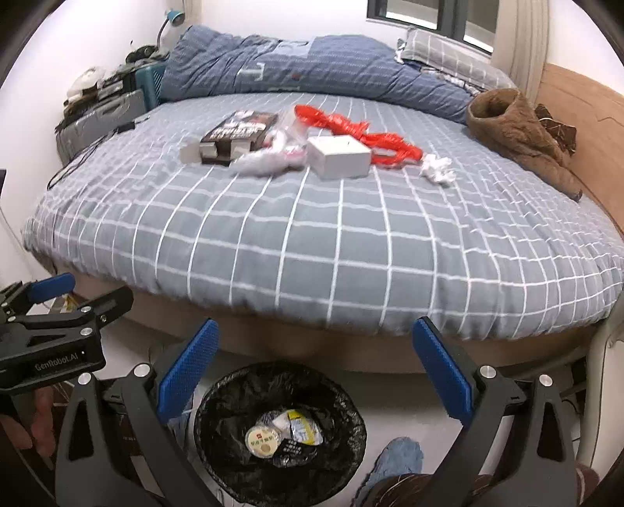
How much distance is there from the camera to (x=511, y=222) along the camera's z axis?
28.3 cm

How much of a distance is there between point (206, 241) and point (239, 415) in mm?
416

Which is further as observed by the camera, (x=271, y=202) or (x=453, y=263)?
(x=271, y=202)

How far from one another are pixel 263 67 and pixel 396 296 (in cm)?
104.4

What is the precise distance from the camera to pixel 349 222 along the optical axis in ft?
0.781

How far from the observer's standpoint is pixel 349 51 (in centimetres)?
72.1

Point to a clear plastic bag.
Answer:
(269, 156)

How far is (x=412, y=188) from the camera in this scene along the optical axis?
0.305 meters

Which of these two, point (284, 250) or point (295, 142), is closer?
point (284, 250)

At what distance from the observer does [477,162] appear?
440 millimetres

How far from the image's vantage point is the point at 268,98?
767mm

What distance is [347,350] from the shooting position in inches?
12.31

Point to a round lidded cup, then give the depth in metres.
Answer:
(263,439), 0.416 metres

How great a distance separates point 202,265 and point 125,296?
10.1cm

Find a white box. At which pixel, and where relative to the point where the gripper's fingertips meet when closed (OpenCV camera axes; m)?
[339, 156], offset (0.028, -0.162, 0.161)

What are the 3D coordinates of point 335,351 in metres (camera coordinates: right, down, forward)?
(0.026, 0.137, 0.318)

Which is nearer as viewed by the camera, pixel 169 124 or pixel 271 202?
pixel 271 202

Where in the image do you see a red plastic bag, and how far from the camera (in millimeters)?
(359,133), 343 millimeters

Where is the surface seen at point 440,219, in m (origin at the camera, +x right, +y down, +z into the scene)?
(0.144, -0.040, 0.253)

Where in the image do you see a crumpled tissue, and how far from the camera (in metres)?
(437, 168), 0.314 metres

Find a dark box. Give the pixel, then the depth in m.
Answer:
(238, 135), 0.311 m

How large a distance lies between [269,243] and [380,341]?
178 mm

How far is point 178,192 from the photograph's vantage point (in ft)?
0.876
